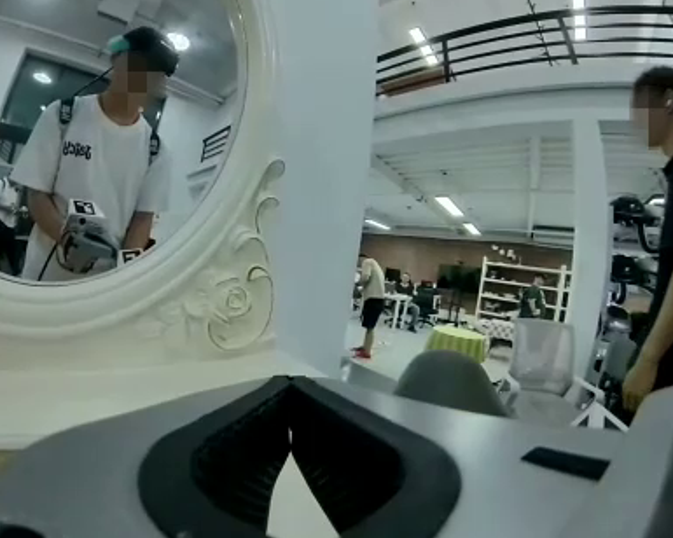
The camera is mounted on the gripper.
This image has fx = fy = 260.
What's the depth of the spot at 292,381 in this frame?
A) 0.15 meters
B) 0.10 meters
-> B)
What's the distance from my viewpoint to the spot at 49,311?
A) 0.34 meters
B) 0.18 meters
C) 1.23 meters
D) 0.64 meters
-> B)
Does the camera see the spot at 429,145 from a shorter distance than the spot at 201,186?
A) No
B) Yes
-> A)
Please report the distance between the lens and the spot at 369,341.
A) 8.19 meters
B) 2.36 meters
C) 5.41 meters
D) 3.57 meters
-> D)
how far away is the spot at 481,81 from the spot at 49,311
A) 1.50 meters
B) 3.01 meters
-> B)
